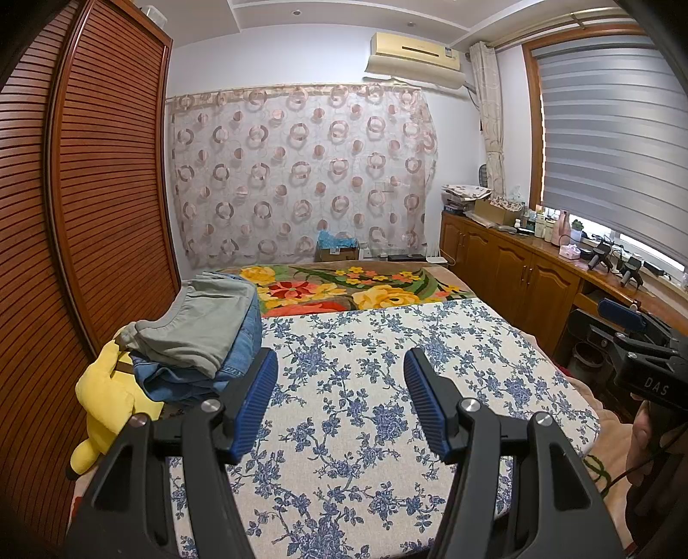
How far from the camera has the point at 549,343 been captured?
1.146 metres

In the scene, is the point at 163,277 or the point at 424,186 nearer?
the point at 163,277

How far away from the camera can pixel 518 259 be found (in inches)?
55.00

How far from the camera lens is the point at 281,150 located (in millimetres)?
1858

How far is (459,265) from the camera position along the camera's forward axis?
2.112m

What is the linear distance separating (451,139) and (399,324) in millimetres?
2216

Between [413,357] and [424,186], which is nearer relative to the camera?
[413,357]

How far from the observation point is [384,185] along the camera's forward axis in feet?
6.837

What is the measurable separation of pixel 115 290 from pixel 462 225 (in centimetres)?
227.8

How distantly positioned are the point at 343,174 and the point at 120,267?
175.9 cm

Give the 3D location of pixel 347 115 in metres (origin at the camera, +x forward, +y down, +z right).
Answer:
(1.814, -1.366, 0.038)

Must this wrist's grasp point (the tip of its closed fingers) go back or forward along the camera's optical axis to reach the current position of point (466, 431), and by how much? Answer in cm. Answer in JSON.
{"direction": "back", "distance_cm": 6.5}

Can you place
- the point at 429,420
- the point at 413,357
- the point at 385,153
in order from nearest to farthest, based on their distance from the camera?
the point at 429,420 → the point at 413,357 → the point at 385,153

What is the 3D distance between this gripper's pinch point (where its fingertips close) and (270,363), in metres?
0.039

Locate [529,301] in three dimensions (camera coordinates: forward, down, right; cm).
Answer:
(132.0, 10.0, 113.9)

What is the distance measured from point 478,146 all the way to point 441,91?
64.5 cm

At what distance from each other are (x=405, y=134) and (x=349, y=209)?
822 millimetres

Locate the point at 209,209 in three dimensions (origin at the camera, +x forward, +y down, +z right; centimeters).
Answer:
(192.9, -63.0, -110.3)

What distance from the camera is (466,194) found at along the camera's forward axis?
1.905 metres

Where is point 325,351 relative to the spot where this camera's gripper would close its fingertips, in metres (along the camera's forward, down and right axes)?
(0.321, 0.081, -0.030)

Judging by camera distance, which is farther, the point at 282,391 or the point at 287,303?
the point at 287,303

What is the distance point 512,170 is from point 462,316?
6.321ft

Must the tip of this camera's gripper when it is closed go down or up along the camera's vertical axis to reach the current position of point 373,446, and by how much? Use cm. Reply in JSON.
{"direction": "down", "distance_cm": 16.5}

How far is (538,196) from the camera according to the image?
5.092 ft

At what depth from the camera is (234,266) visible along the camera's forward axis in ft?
7.102

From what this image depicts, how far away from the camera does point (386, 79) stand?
170.3 centimetres

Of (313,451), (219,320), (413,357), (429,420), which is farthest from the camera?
(219,320)
